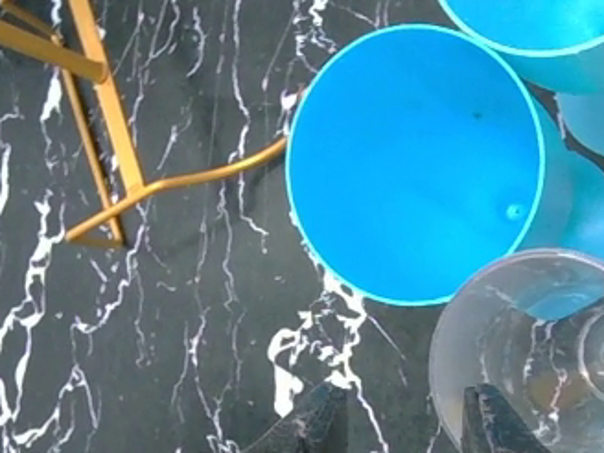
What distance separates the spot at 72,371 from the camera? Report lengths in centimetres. 51.8
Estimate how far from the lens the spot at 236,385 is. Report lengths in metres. 0.456
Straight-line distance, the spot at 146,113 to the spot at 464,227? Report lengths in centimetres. 25.4
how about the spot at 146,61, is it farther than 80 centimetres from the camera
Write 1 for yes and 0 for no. 0
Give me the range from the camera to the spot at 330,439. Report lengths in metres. 0.128
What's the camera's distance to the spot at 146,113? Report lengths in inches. 20.2
